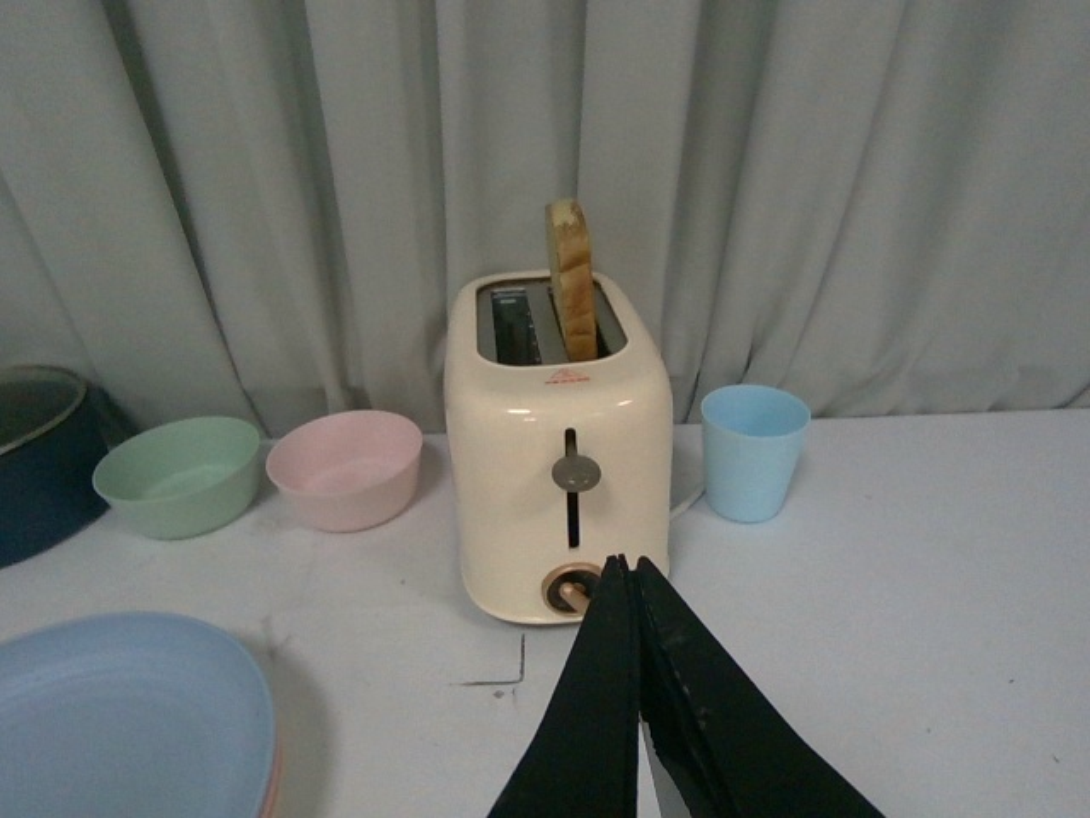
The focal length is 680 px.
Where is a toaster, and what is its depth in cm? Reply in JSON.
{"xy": [562, 443], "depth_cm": 34.9}
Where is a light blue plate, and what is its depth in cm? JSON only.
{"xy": [138, 714], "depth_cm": 37.6}
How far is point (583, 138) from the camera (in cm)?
46.8
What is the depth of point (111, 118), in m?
0.455
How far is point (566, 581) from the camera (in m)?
0.390
